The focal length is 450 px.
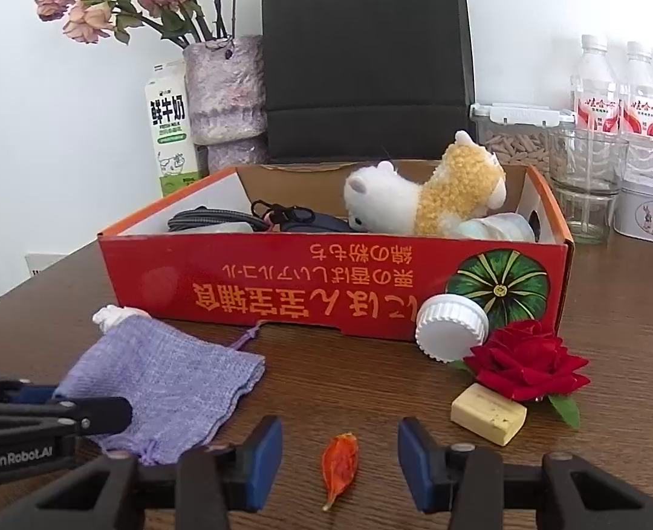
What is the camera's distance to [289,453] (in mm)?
196

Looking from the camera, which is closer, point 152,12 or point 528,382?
point 528,382

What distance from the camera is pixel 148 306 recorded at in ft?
1.08

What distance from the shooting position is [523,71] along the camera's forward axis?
0.51m

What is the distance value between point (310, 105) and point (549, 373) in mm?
445

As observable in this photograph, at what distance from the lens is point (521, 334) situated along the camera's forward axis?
200mm

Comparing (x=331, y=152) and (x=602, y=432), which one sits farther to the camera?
(x=331, y=152)

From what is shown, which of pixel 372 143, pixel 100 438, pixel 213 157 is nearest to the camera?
pixel 100 438

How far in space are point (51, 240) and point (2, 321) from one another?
2.687ft

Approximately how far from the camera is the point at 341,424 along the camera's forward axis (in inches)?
8.28

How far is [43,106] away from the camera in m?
0.89

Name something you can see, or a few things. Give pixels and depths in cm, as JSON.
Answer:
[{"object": "orange petal", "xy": [338, 468], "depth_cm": 17.5}]

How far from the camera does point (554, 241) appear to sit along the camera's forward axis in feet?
0.80

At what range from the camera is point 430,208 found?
0.35 m

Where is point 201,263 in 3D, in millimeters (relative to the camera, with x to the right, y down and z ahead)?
(-83, -2, 292)

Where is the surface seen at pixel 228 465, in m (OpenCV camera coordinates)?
(-0.022, 0.043, 0.090)

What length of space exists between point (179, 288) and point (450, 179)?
0.22 metres

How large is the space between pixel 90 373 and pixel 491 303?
0.730 feet
